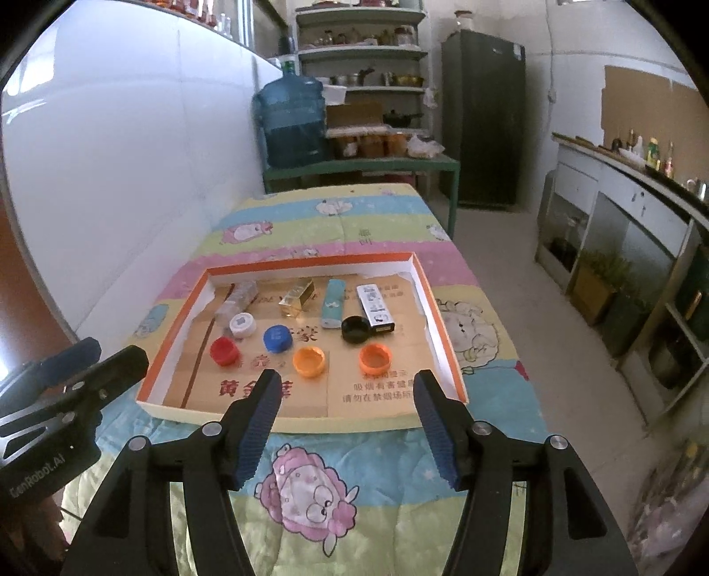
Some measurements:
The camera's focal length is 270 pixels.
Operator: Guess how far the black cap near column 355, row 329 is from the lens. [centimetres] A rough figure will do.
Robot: 28 cm
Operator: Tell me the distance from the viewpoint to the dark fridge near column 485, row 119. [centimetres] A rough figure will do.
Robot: 149 cm
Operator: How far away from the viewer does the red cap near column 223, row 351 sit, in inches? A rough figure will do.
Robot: 10 in
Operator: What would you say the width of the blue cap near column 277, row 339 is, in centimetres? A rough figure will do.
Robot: 3 cm
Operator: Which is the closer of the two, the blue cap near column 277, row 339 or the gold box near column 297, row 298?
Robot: The blue cap
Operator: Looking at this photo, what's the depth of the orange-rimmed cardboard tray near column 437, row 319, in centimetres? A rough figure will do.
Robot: 27 cm
